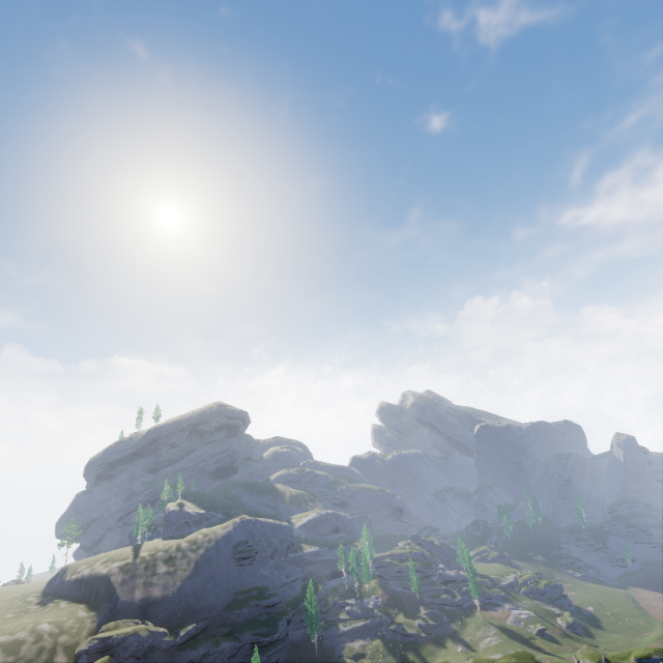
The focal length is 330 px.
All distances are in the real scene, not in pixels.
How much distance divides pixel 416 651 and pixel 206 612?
5134cm

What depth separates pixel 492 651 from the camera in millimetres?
75062

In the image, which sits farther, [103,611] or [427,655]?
[427,655]

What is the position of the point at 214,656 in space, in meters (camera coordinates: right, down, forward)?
(-25.00, 69.68, 71.12)

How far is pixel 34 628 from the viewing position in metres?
66.2

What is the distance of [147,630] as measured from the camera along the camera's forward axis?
221 ft

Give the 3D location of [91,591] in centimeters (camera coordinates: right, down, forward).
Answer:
(-5760, 6233, 7962)

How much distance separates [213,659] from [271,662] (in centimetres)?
1366

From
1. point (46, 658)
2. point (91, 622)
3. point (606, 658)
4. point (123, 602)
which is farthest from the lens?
point (123, 602)

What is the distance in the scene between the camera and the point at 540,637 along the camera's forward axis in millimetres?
79188

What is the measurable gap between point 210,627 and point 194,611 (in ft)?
17.7

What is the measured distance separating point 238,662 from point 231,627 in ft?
21.8

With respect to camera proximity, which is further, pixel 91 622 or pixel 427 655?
pixel 427 655

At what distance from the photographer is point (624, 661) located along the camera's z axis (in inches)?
1788

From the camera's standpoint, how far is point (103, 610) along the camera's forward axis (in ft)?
242

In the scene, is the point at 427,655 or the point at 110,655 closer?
the point at 110,655

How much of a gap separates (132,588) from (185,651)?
19.7m

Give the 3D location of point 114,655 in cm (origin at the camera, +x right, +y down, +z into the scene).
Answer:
(-4094, 6107, 6253)

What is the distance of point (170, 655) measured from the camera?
68.6m

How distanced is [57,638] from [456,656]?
84.4m

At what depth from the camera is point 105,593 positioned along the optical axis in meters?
77.9

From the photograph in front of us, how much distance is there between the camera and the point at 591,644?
7919 cm

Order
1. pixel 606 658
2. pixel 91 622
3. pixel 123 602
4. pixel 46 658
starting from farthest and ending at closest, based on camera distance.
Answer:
pixel 123 602
pixel 91 622
pixel 46 658
pixel 606 658
